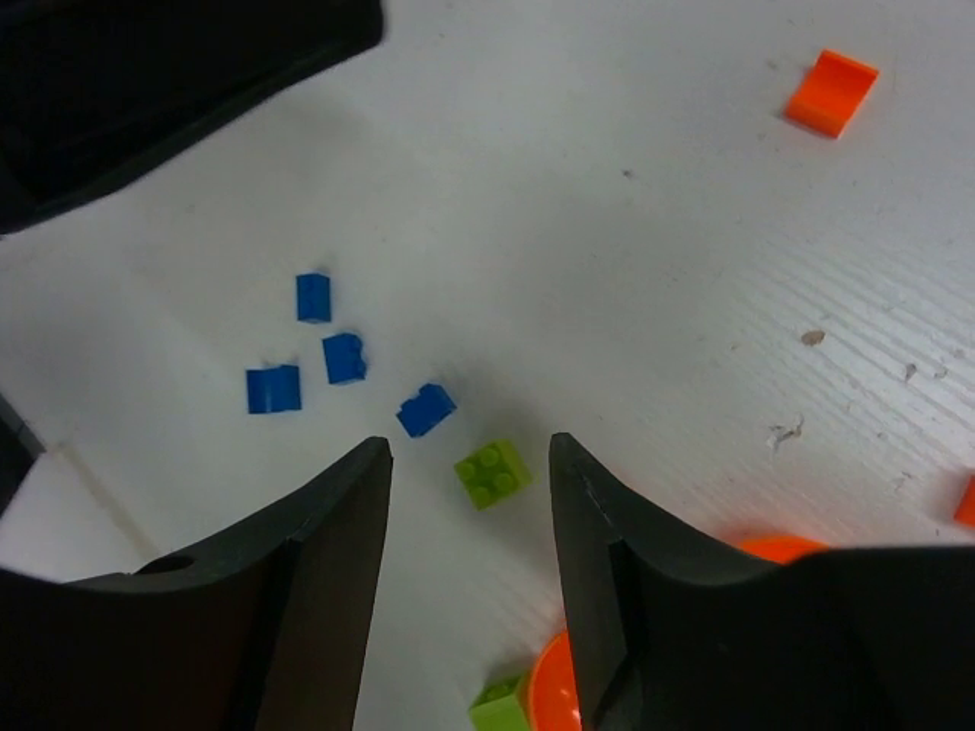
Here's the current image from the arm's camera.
Q: If the arm picks up objects in order from the right of the image to the left, which does it grab first, the small blue brick at 431,404 or the small orange brick at 827,99?
A: the small orange brick
Q: From the camera's view, which side of the small blue brick at 431,404 should you push, left or right, to slide it away from the small orange brick at 827,99?
A: right
